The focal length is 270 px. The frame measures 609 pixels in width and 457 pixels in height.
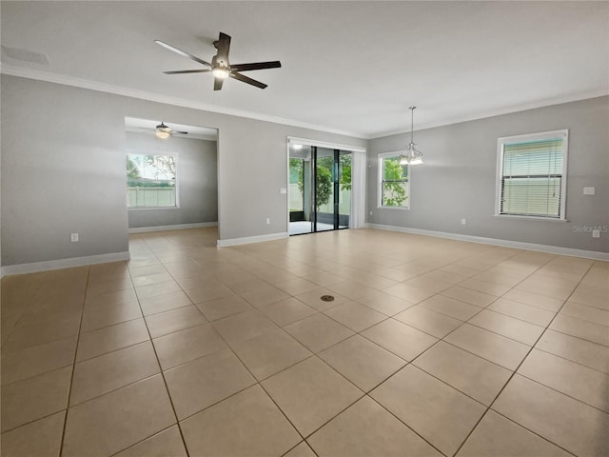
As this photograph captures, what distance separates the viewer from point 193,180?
824 cm

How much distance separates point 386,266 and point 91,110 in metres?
5.17

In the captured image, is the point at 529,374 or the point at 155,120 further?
the point at 155,120

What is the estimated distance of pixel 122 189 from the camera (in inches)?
178

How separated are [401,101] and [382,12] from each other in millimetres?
2711

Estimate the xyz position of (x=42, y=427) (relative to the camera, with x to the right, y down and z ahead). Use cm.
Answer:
(-131, 99, 136)

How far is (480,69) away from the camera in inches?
146

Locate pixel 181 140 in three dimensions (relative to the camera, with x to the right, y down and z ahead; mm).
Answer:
(-3570, -2550, 7879)

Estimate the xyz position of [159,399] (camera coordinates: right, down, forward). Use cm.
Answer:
(-82, 97, 155)

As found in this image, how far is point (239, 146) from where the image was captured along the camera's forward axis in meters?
5.79

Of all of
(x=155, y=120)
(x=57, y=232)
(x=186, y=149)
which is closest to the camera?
(x=57, y=232)

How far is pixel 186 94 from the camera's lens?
185 inches

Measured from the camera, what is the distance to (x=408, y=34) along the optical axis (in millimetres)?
2875

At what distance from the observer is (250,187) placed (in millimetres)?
6031

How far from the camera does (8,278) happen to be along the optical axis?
3.61 metres

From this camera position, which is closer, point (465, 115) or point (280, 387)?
point (280, 387)

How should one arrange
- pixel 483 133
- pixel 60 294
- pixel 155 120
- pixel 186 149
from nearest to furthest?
pixel 60 294
pixel 155 120
pixel 483 133
pixel 186 149

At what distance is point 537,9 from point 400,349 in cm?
328

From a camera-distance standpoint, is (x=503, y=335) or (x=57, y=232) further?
(x=57, y=232)

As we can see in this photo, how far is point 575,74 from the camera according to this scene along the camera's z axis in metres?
3.87

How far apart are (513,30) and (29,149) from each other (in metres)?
6.16

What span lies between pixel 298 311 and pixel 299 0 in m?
2.81

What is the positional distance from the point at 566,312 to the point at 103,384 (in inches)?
153
